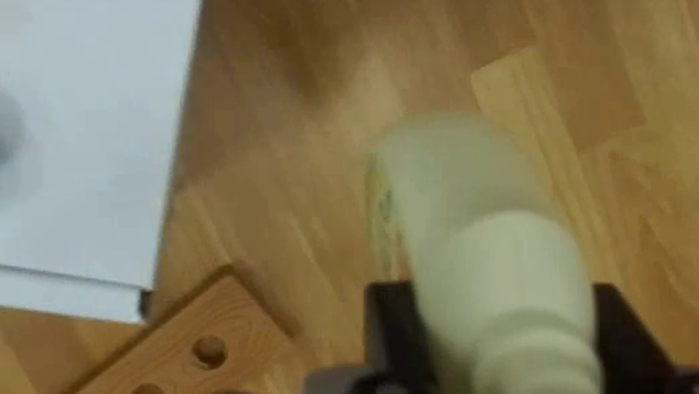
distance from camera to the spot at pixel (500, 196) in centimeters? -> approx. 17.1cm
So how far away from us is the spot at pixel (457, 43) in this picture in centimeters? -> approx. 34.6cm
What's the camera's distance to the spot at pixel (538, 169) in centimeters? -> approx. 36.2cm
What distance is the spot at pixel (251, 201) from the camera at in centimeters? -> approx. 35.6cm
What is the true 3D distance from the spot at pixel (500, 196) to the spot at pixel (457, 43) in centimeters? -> approx. 18.4cm
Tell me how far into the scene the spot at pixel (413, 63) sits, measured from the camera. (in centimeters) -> approx. 34.6cm
